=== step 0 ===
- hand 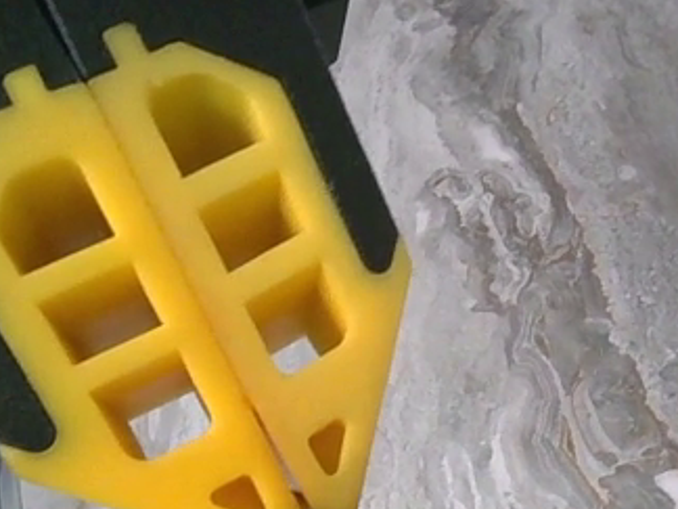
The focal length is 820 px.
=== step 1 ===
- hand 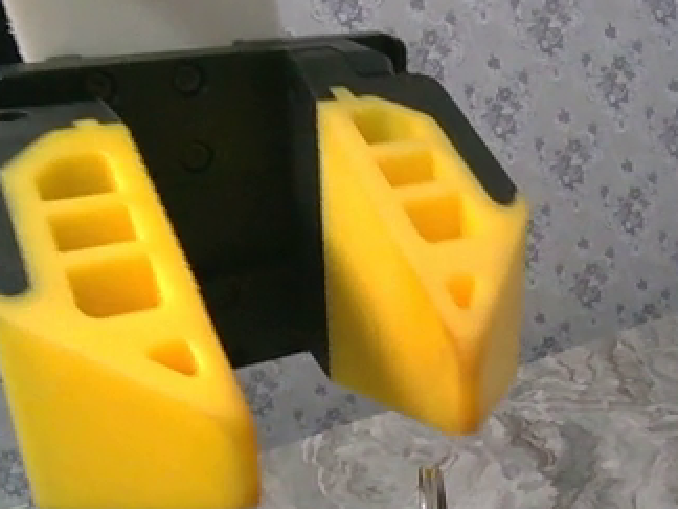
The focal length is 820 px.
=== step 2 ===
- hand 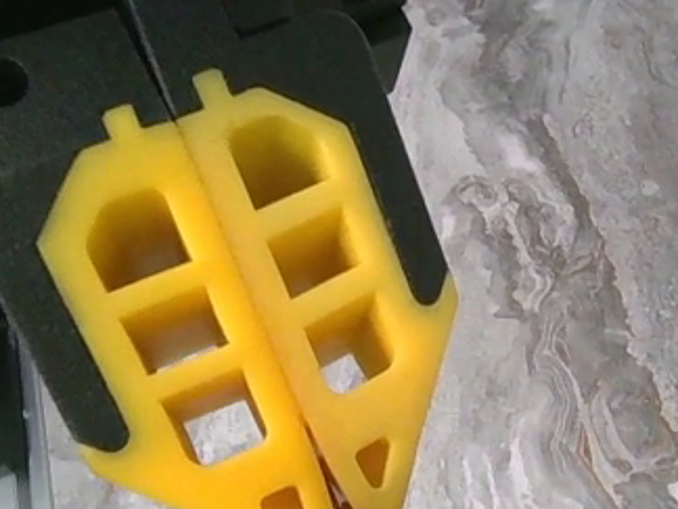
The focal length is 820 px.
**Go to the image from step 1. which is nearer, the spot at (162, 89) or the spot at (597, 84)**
The spot at (162, 89).

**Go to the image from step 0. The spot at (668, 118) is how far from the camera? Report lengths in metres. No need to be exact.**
0.45 m.

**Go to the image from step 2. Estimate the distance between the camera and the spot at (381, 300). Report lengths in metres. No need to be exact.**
0.10 m.

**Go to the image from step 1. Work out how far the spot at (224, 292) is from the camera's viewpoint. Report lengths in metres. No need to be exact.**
0.17 m.

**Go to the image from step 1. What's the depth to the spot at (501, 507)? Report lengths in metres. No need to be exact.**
0.58 m.

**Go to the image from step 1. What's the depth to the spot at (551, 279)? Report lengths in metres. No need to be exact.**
0.81 m.

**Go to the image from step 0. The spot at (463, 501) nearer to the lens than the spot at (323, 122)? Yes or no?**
No.

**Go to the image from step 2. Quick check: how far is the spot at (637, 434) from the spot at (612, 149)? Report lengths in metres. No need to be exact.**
0.18 m.

